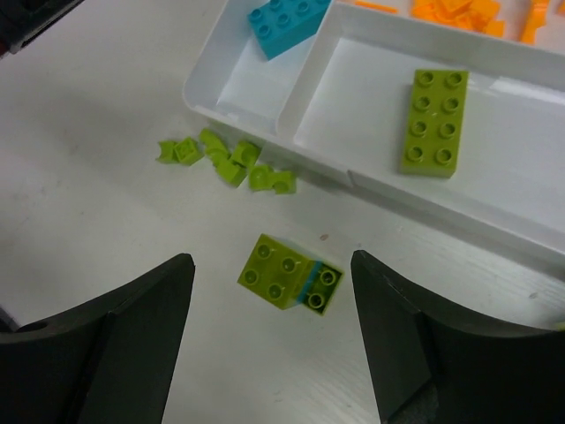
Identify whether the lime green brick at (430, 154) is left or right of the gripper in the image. Pretty sure it's right.
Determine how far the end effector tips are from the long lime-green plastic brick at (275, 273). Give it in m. 0.044m away.
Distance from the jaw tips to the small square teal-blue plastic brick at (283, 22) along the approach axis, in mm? Looks like 184mm.
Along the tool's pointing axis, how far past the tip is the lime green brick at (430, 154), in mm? Estimated 80mm.
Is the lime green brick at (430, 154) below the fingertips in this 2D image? No.
